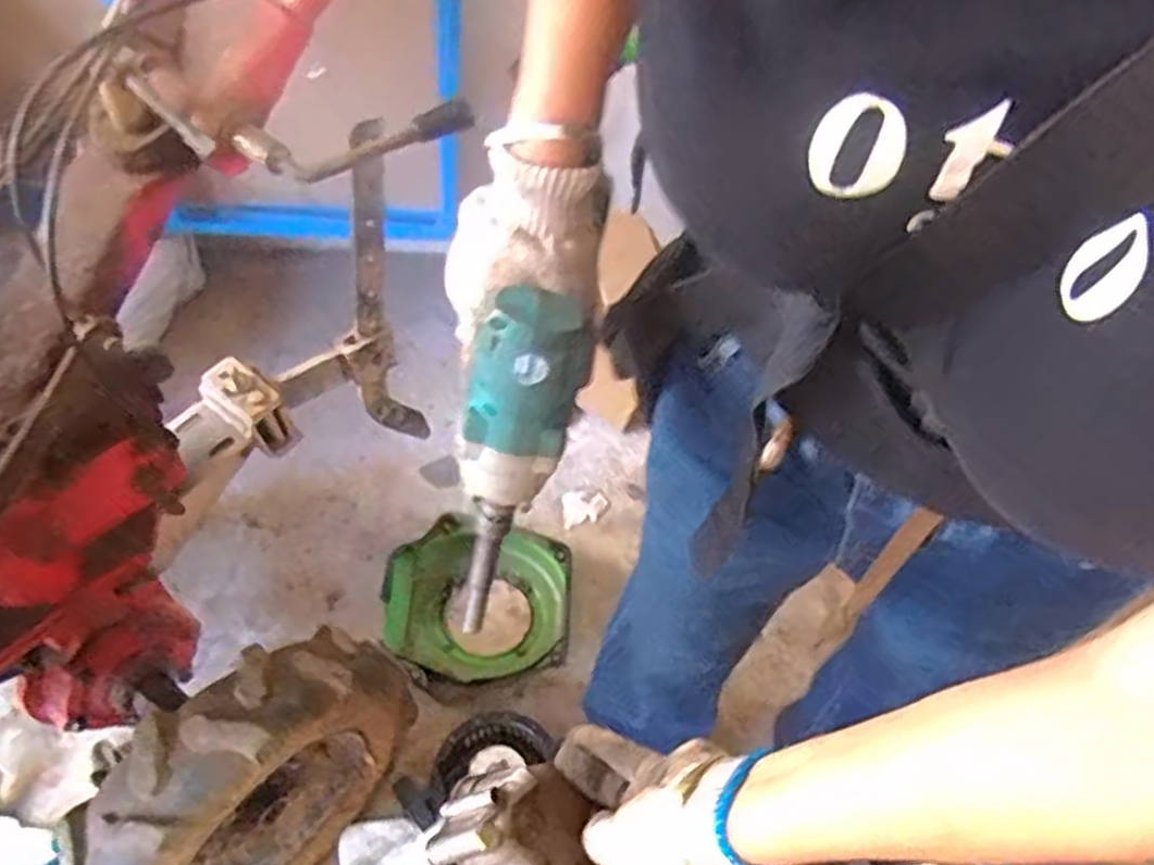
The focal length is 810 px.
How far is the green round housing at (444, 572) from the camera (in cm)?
122.0
